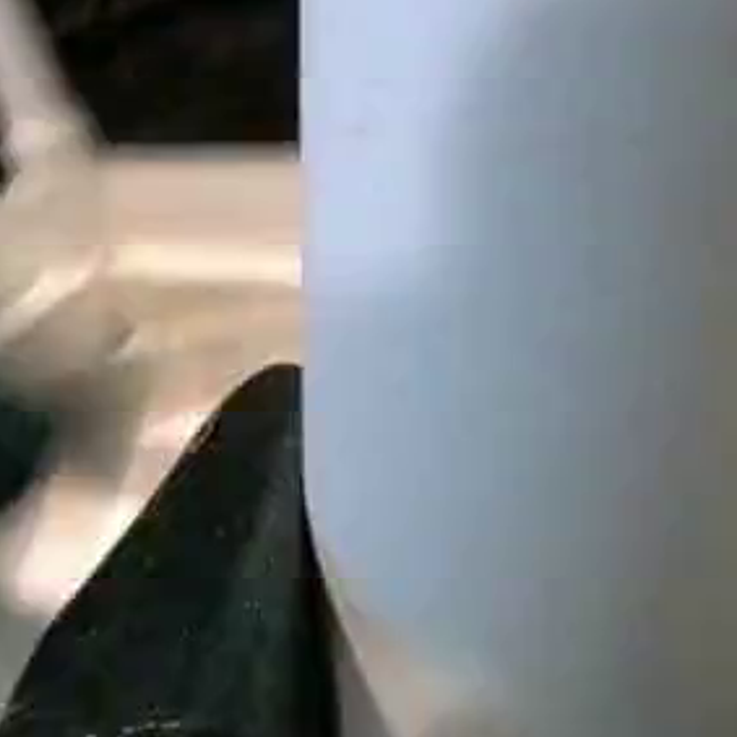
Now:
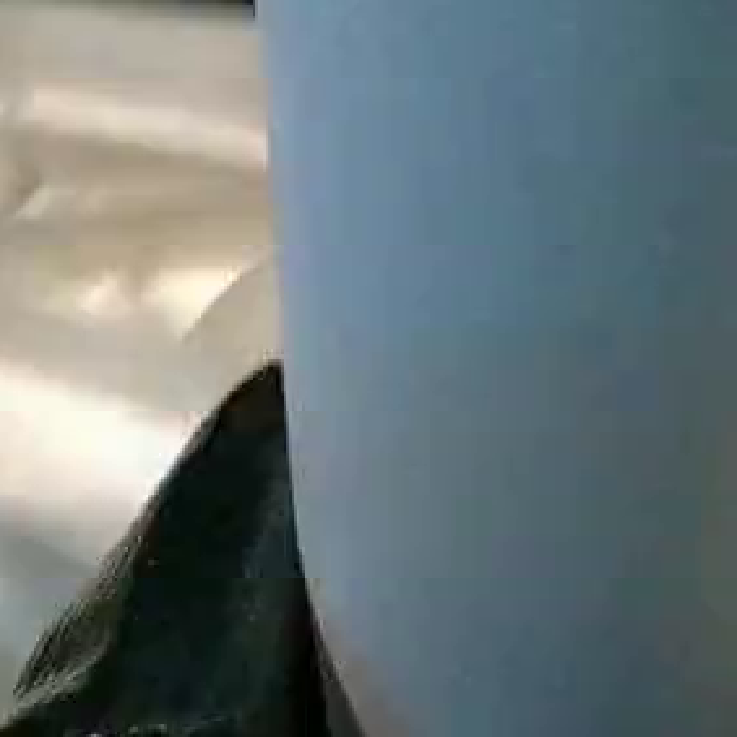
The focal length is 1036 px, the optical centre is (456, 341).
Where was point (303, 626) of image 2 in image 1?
on the gripper
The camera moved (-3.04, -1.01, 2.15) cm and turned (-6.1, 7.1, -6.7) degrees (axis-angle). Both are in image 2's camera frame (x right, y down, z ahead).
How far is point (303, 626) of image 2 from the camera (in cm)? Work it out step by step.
Match in image 1: it moves with the camera, so can't triangulate
Estimated depth ~ 7.0 cm
